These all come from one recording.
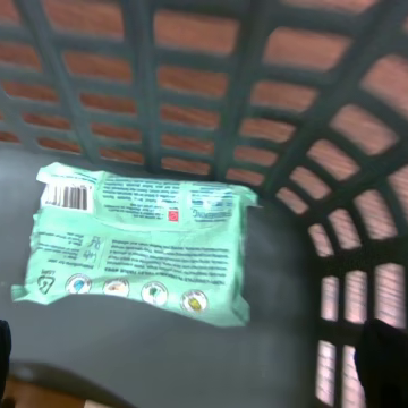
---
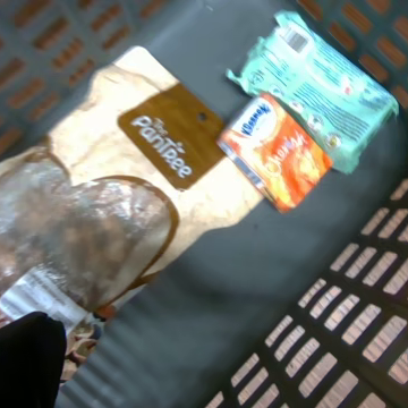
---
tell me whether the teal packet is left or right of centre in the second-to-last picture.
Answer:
left
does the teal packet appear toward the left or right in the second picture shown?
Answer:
right
